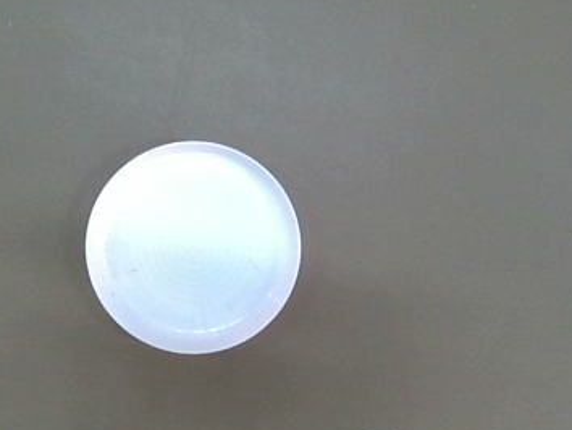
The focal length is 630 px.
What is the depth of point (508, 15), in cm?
53.8
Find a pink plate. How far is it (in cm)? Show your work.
Position in the image: (191, 248)
Edges: (86, 248), (301, 248)
Size in the image = 301 - 86 = 215 px
Real size ≈ 18.7 cm
Depth = focal length × real size / size in the image = 630 × 18.7 / 215 = 54.8 cm
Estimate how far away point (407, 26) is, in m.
0.538
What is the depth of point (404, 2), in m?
0.535
